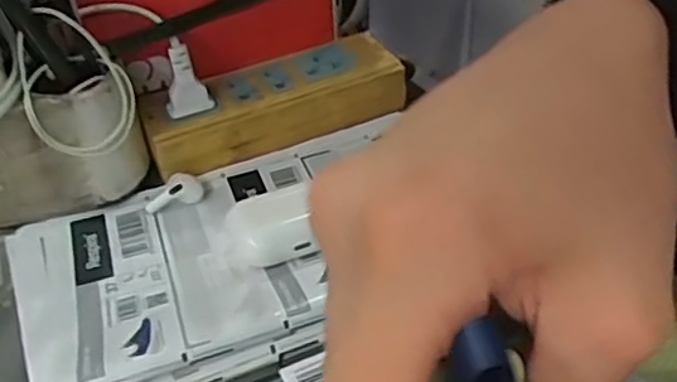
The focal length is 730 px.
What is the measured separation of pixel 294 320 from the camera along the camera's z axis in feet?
1.007

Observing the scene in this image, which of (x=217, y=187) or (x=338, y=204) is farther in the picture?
(x=217, y=187)

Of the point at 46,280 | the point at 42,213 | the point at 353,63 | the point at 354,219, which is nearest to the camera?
the point at 354,219

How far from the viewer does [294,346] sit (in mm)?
311

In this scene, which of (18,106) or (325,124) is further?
(325,124)

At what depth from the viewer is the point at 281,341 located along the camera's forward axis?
0.309 m

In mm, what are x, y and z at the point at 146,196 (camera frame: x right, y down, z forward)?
(-106, 3, 402)

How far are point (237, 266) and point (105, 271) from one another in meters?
0.067

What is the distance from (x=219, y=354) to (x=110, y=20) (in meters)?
0.199

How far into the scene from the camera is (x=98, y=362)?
0.296 meters

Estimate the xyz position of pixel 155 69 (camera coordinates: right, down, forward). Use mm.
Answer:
(-109, -72, 432)

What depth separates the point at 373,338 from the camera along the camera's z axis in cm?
13.8

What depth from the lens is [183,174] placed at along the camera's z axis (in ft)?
1.293

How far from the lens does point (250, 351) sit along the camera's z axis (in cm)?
30.6

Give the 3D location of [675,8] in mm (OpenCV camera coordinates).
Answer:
(105, -57, 230)

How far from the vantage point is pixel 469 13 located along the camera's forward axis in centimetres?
79.7

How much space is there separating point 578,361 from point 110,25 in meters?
0.322

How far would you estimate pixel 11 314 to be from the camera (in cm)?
34.3

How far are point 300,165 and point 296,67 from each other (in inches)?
2.39

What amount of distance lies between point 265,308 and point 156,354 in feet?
0.159

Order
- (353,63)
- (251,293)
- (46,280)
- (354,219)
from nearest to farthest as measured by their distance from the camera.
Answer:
1. (354,219)
2. (251,293)
3. (46,280)
4. (353,63)

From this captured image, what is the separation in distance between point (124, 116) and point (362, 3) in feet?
1.850
